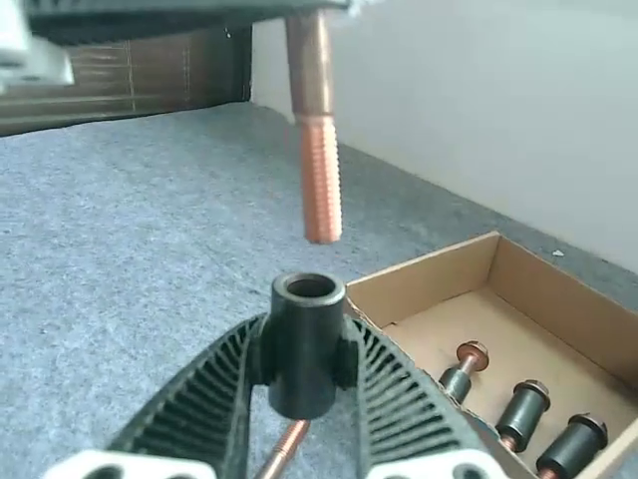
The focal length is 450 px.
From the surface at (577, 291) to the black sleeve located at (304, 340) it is 11 inches.
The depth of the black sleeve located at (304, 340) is 4 inches.
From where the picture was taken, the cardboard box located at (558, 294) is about 13 inches away.
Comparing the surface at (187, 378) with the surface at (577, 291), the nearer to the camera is the surface at (187, 378).
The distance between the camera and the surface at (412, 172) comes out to 23 inches.
